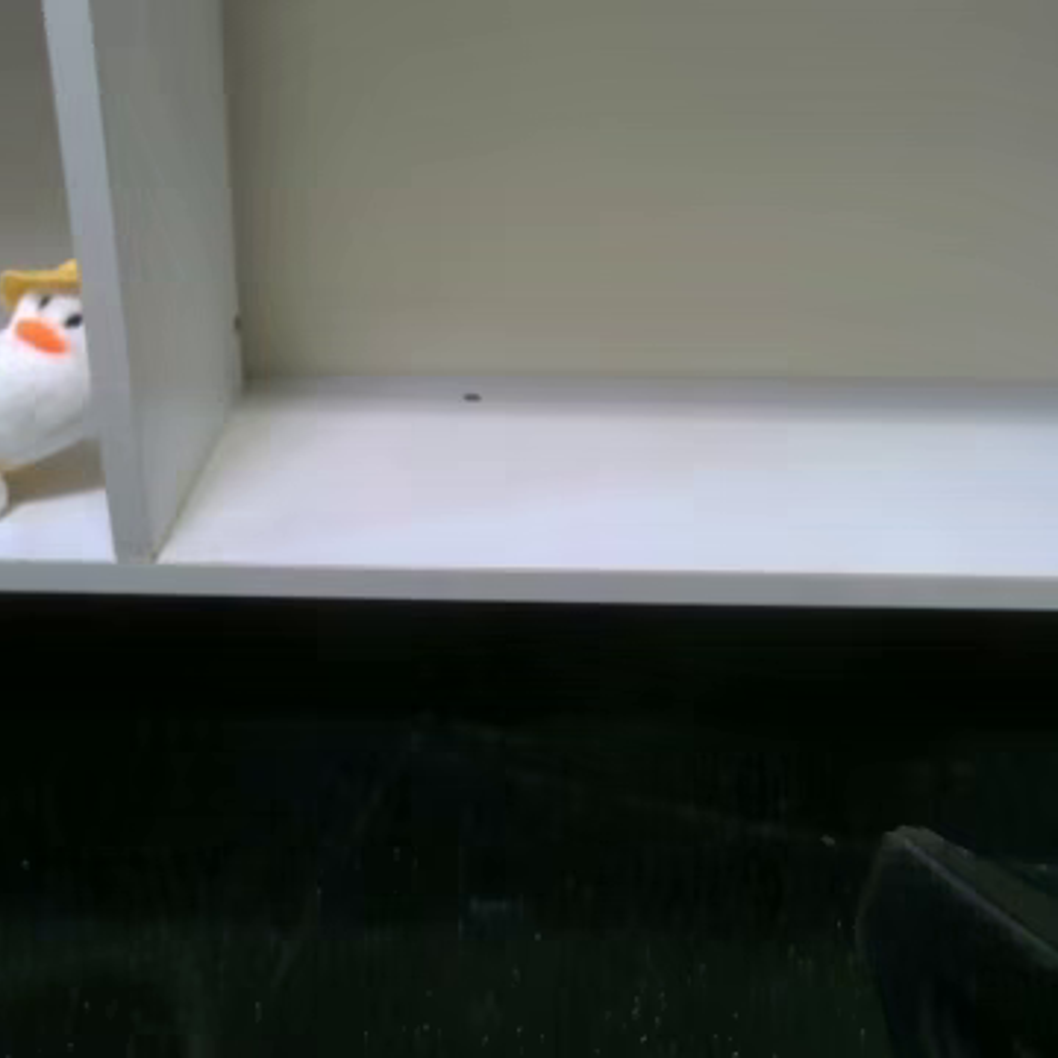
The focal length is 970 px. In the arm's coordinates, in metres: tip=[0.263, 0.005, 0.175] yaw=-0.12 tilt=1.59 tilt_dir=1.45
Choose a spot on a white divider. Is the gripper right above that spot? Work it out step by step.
White divider: at (154, 280)
Going straight down, the gripper lands: below the image
Error right in the image ~ -0.087 m
Error up in the image ~ 0.244 m
Image right, in the arm's axes = (cos(yaw), sin(yaw)) = (cos(-0.12), sin(-0.12)) = (0.993, -0.120)
Image up, in the arm's axes = (-sin(yaw), cos(yaw)) = (0.120, 0.993)
Move = error right * image right + error up * image up = -0.087 * (0.993, -0.120) + 0.244 * (0.120, 0.993) = (-0.057, 0.253) m
Target = tip + move = (0.263, 0.005) + (-0.057, 0.253) = (0.206, 0.258) m
Distance to move = sqrt((-0.057)**2 + 0.253**2) = 0.259 m
Lined up (within 0.02 m)? 0.259 >= 0.02, so no
